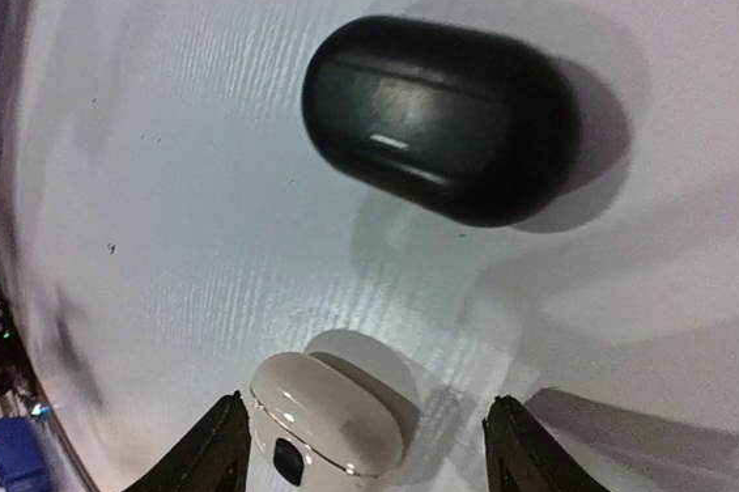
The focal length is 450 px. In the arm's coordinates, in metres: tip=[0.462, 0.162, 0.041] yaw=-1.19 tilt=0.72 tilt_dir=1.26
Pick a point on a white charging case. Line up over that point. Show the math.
White charging case: pixel (323, 431)
Spot straight below the gripper: (423, 382)
Error right in the picture: about -0.017 m
Error up in the picture: about -0.010 m
Picture right, in the arm's axes = (cos(yaw), sin(yaw)) = (cos(-1.19), sin(-1.19)) = (0.372, -0.928)
Picture up, in the arm's axes = (-sin(yaw), cos(yaw)) = (0.928, 0.372)
Move = error right * picture right + error up * picture up = -0.017 * (0.372, -0.928) + (-0.010) * (0.928, 0.372) = (-0.016, 0.012) m
Goal = tip + move = (0.462, 0.162) + (-0.016, 0.012) = (0.446, 0.174) m
Distance to move = sqrt((-0.016)^2 + 0.012^2) = 0.02000 m
Already lined up (within 0.02 m)? 0.02000 >= 0.02, so no
